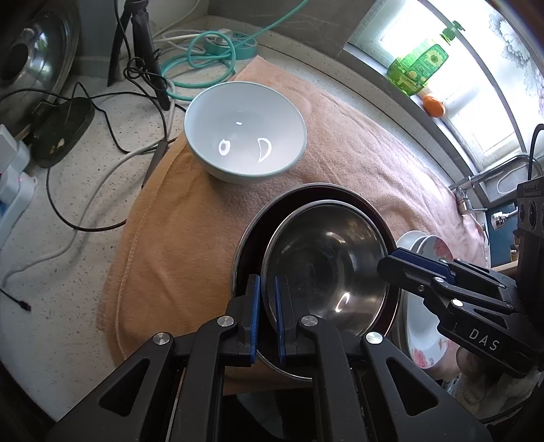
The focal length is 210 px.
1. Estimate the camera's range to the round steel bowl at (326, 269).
165 millimetres
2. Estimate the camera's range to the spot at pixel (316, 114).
279 millimetres
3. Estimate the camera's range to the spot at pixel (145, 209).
169 millimetres
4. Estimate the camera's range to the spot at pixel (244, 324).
76 millimetres
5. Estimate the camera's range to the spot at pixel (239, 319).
82 millimetres
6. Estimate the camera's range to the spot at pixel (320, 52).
359 millimetres
